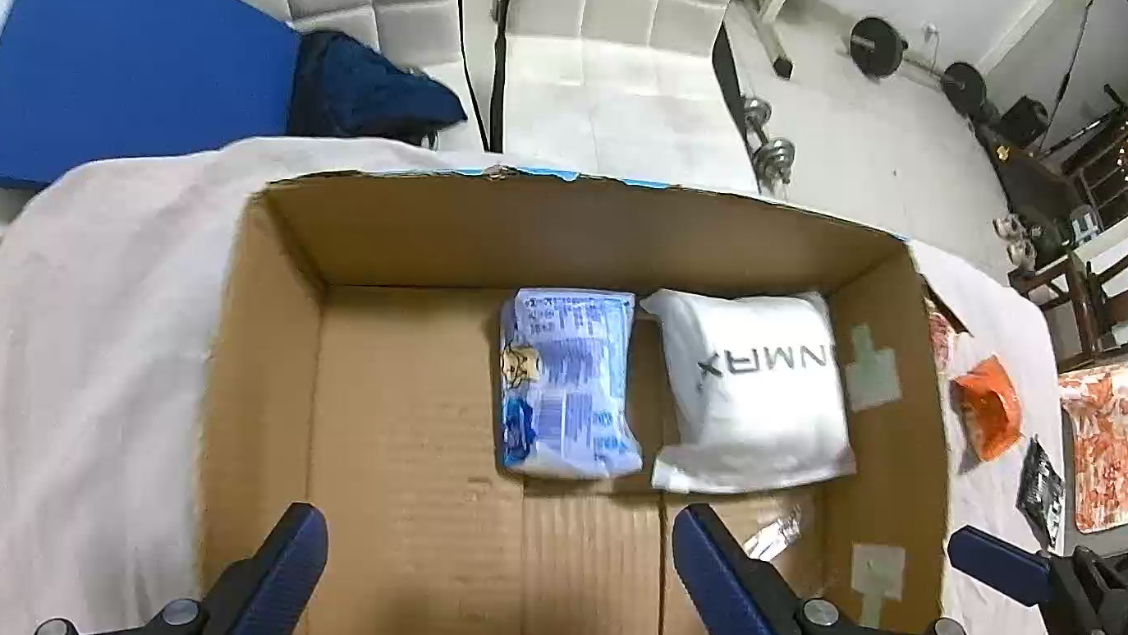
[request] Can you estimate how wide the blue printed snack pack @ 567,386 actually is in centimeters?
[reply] 7
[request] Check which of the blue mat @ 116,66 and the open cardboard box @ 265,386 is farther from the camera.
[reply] blue mat
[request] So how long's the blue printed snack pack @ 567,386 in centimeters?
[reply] 9
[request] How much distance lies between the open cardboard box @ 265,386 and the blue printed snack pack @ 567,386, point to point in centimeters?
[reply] 14
